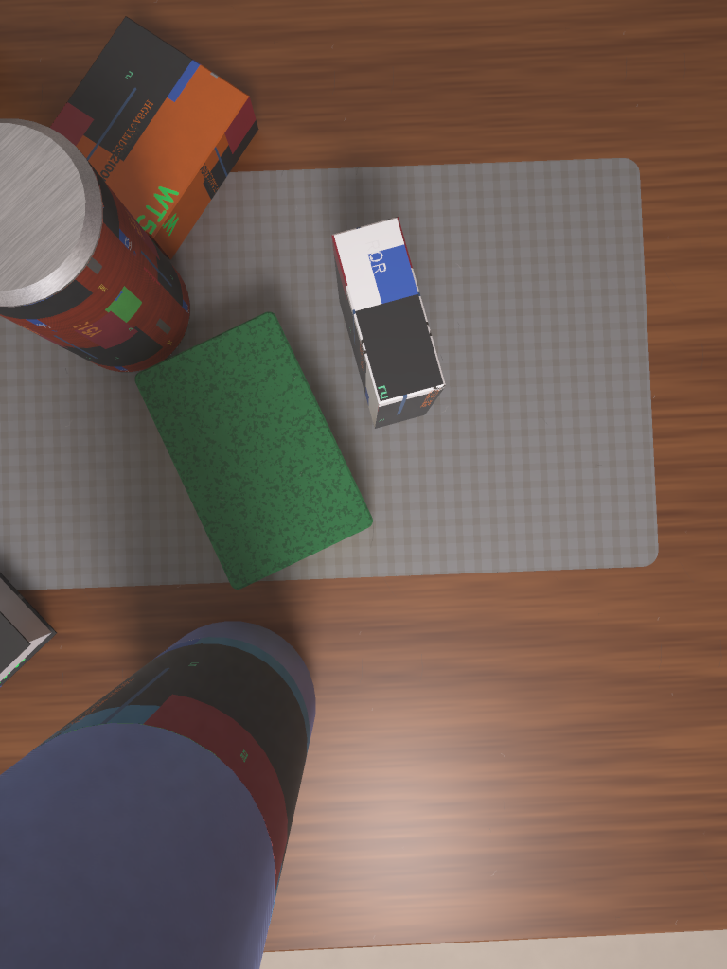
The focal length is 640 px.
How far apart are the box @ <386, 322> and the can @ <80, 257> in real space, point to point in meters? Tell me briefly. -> That's roughly 0.112 metres.
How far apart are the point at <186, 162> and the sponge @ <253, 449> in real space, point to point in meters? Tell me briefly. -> That's roughly 0.146 metres.
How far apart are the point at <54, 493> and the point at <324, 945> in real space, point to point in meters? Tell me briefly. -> That's roughly 0.274 metres.
